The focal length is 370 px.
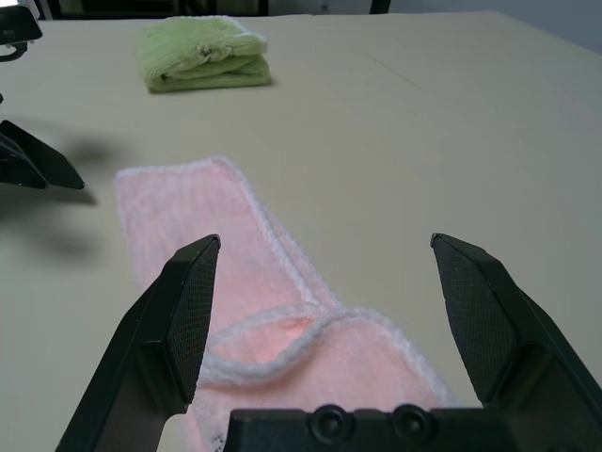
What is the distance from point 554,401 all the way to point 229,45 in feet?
1.455

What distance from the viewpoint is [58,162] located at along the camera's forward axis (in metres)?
0.293

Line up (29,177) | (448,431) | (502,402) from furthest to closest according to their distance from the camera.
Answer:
1. (29,177)
2. (502,402)
3. (448,431)

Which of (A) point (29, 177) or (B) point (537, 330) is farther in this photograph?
(A) point (29, 177)

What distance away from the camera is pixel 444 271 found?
118mm

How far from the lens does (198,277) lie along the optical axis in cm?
10.5

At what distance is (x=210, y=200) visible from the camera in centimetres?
31.6

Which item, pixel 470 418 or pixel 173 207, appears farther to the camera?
pixel 173 207

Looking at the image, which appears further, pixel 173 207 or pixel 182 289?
pixel 173 207

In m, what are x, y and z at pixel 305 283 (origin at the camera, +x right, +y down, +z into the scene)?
(0.007, 0.041, 0.264)

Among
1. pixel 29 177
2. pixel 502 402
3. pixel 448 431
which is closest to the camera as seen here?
pixel 448 431

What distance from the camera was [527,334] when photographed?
7.6 centimetres

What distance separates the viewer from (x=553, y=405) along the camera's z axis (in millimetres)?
71

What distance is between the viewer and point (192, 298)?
99 millimetres

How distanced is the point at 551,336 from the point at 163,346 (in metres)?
0.081

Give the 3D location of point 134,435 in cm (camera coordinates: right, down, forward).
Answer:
(-3.2, 4.1, 7.2)

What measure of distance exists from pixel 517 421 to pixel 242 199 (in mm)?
263

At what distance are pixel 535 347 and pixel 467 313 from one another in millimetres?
26

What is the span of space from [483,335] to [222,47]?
421mm

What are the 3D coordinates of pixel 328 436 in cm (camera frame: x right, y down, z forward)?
(0.5, 3.3, 5.8)

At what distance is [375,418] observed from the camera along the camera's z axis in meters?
0.061

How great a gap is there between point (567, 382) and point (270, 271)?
0.702 ft

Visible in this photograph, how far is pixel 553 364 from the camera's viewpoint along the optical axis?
72 millimetres
